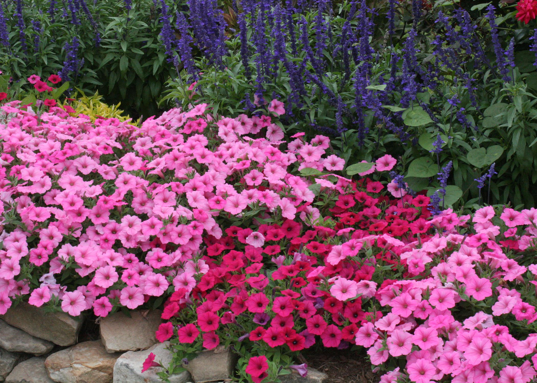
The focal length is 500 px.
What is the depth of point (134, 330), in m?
2.488
